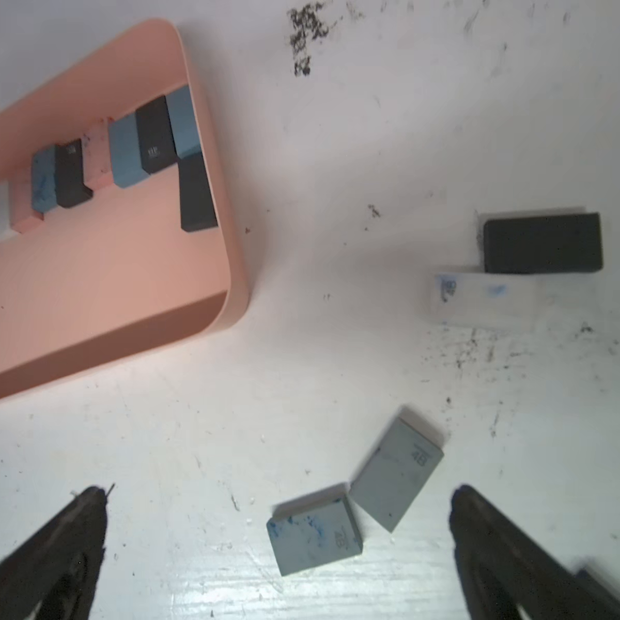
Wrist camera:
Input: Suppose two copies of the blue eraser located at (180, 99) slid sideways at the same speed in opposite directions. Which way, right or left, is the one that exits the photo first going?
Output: left
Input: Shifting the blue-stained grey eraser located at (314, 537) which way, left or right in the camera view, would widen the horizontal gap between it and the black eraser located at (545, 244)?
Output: left
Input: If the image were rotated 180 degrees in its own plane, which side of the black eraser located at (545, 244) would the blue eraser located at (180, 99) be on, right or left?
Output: right
